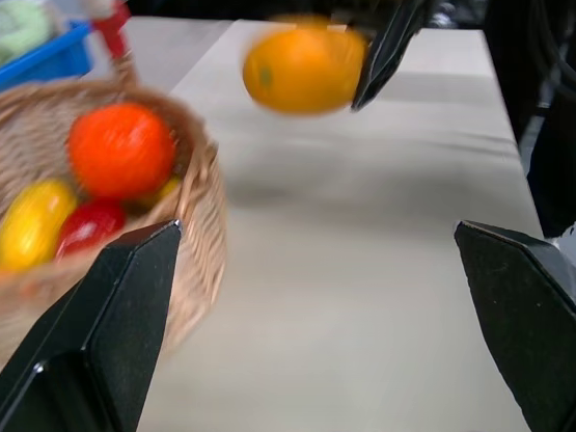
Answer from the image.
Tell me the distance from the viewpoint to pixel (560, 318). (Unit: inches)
Around 2.6 in.

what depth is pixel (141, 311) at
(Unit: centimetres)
The depth is 7.6 cm.

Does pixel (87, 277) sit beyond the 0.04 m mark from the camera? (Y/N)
Y

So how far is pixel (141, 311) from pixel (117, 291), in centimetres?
Estimated: 1.0 cm.

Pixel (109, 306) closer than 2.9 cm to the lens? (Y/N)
N

